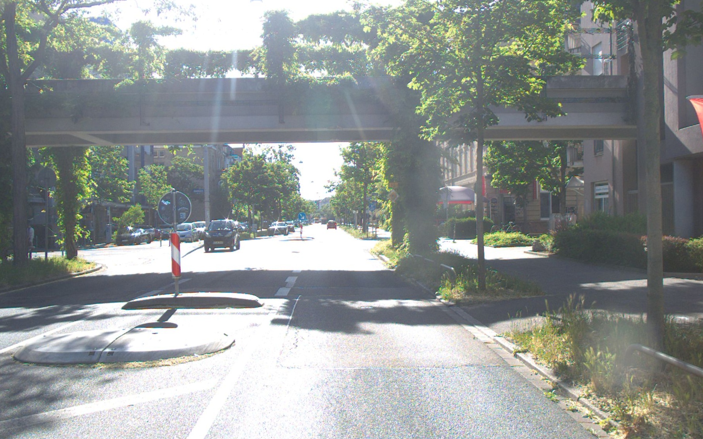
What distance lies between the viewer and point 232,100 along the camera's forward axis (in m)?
22.2

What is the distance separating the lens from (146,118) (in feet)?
72.7

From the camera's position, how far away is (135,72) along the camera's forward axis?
2149cm

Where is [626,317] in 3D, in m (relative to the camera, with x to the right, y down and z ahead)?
(3.42, 1.17, 7.76)

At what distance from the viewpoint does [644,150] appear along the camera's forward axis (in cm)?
2196

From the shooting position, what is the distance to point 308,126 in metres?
22.4

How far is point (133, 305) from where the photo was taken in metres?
11.0

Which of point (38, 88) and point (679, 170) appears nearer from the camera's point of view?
point (679, 170)

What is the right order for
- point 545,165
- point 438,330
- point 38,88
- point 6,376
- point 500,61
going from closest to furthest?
point 6,376, point 438,330, point 500,61, point 38,88, point 545,165

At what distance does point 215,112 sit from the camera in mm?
22315

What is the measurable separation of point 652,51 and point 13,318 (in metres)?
10.4

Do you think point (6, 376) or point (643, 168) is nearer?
point (6, 376)

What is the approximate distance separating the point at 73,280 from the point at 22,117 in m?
4.70

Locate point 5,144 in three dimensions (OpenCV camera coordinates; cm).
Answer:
(-1174, -242, 2116)

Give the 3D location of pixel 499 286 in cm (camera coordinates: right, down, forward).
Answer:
(278, 119, 1172)

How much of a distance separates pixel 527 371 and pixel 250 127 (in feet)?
57.1

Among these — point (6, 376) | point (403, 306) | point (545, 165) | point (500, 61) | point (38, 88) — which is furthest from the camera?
point (545, 165)

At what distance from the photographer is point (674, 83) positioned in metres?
18.4

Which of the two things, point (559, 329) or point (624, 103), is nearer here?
point (559, 329)

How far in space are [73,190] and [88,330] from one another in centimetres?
1972

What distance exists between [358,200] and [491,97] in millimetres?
53565

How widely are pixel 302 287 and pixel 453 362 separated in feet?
26.1

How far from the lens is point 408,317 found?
9892mm
